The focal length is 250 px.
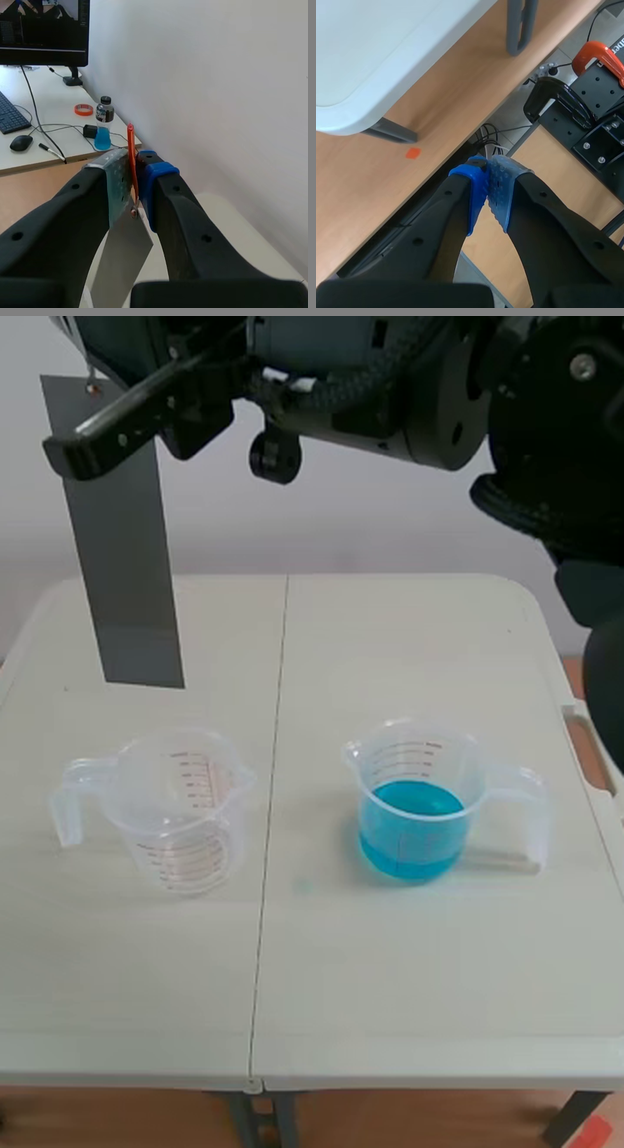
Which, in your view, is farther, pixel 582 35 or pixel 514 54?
pixel 582 35

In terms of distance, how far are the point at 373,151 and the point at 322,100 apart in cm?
24.5

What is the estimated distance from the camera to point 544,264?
83 mm

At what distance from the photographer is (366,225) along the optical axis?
449 mm

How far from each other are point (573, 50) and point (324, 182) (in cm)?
116.0

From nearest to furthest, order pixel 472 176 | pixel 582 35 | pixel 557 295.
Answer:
pixel 557 295 → pixel 472 176 → pixel 582 35

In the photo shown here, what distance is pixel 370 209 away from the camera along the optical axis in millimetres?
450

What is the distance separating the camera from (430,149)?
1.461ft

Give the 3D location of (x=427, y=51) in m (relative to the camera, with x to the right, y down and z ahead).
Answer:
(-0.037, -0.090, 0.222)

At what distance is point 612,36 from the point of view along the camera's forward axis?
3.841 ft

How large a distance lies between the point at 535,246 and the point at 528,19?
1.138 ft

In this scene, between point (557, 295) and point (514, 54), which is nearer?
point (557, 295)

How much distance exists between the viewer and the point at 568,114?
1.302ft

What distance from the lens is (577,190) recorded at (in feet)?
1.296

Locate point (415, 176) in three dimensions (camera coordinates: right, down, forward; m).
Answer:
(-0.096, 0.041, 0.445)

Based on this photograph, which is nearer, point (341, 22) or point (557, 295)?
point (557, 295)

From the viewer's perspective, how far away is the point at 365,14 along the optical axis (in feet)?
0.733

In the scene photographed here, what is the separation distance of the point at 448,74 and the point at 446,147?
0.429ft

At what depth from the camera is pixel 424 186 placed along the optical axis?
0.533m

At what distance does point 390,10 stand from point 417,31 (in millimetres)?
31

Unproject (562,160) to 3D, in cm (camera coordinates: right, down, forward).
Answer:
(14.6, 1.0, 40.0)

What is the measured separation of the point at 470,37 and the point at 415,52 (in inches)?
10.34

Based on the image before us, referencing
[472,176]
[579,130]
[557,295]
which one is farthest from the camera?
[579,130]
